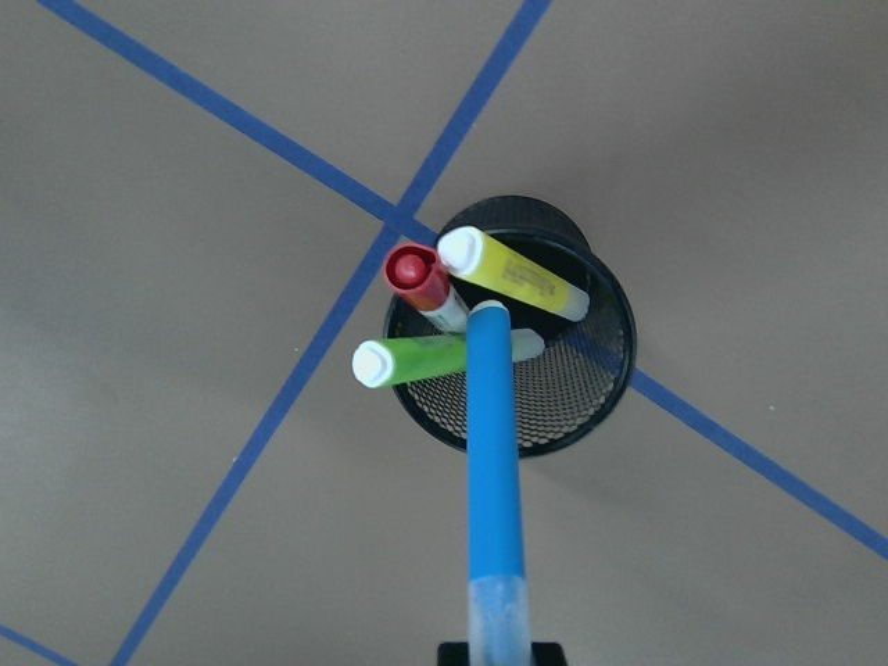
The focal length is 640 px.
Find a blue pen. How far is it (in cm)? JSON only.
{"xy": [497, 583], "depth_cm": 14.8}
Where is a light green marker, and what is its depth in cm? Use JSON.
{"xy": [390, 361], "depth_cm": 20.3}
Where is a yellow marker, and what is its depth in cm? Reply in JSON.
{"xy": [476, 257], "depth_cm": 19.2}
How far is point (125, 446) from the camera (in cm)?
37.4
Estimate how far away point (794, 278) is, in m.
0.301
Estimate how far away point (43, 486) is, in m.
0.391
